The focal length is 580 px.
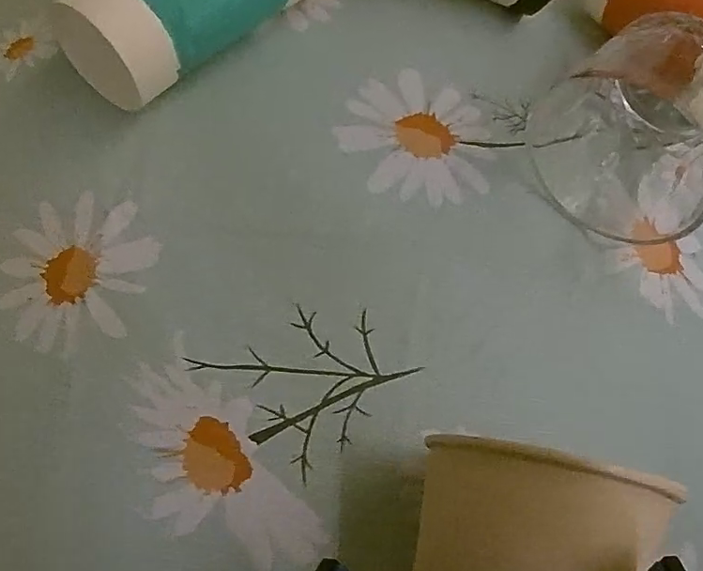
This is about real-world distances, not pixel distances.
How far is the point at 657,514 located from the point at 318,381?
0.104m

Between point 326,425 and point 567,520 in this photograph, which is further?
point 326,425

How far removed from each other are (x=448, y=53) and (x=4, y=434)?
0.218 meters

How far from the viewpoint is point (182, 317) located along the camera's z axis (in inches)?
6.88

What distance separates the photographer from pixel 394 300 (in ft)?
0.617

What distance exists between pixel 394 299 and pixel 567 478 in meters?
0.094

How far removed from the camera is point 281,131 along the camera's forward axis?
0.675ft

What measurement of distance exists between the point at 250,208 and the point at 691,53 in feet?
0.545

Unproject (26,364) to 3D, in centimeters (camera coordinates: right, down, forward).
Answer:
(-10.3, 1.7, 16.1)

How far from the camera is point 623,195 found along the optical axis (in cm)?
22.3

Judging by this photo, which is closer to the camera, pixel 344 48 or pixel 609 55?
pixel 609 55

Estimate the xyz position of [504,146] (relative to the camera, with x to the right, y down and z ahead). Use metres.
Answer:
(0.058, -0.057, 0.222)

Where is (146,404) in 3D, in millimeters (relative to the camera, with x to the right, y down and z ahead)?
(-62, 31, 163)

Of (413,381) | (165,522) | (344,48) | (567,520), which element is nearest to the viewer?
(567,520)

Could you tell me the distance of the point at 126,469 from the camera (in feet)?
0.507

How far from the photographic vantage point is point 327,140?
8.17 inches

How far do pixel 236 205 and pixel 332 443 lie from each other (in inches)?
3.32

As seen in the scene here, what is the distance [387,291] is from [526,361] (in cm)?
5.2

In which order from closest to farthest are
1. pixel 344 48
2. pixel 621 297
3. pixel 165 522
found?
pixel 165 522, pixel 621 297, pixel 344 48

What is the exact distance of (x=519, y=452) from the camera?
4.35 inches

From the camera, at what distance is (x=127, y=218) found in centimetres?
18.4

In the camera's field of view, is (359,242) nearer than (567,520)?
No

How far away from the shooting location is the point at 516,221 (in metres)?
0.209
